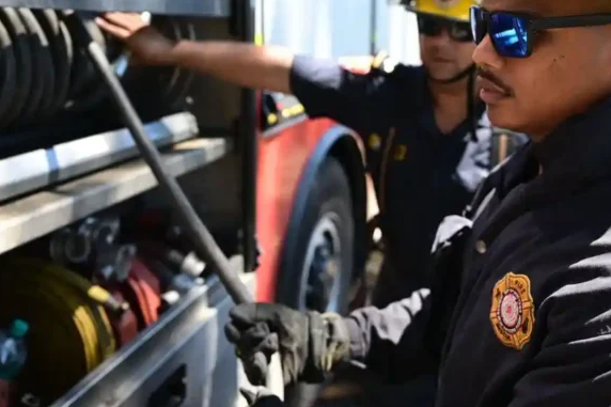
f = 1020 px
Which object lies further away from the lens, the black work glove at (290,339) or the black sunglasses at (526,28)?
the black work glove

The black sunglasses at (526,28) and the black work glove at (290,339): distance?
0.58 m

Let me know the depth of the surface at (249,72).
1.74 m

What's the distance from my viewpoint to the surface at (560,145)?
1.20 m

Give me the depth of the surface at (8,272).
1.55 m

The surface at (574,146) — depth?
1.18 m

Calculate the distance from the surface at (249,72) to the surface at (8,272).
0.51 m

